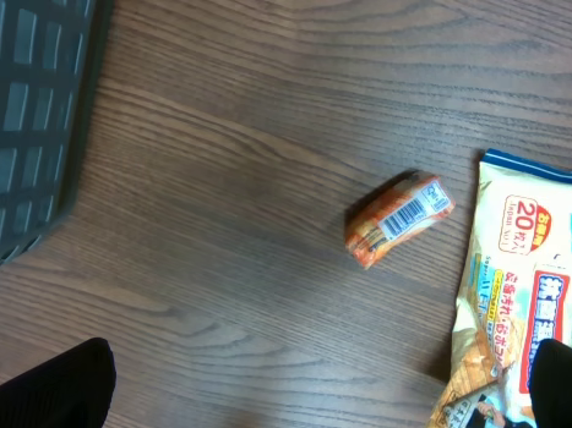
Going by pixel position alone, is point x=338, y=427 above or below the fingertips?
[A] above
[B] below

B

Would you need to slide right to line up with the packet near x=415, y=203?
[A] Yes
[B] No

A

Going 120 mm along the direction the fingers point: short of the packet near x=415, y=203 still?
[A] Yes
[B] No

A

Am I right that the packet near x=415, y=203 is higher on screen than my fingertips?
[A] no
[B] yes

B

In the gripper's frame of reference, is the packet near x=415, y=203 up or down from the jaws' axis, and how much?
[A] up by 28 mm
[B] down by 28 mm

B

